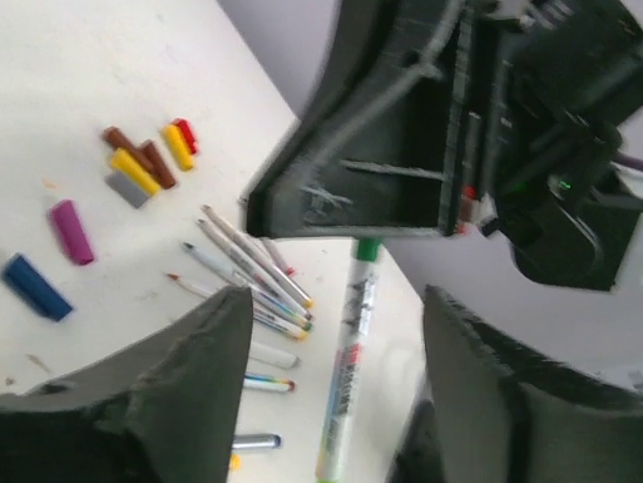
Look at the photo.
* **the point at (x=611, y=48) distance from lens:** 8.6 inches
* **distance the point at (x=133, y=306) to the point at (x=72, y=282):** 1.6 inches
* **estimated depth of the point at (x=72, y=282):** 11.5 inches
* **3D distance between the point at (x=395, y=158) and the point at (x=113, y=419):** 5.5 inches
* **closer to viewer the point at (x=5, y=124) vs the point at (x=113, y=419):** The point at (x=113, y=419)
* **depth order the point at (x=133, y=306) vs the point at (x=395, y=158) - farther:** The point at (x=133, y=306)
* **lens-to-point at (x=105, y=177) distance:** 13.9 inches
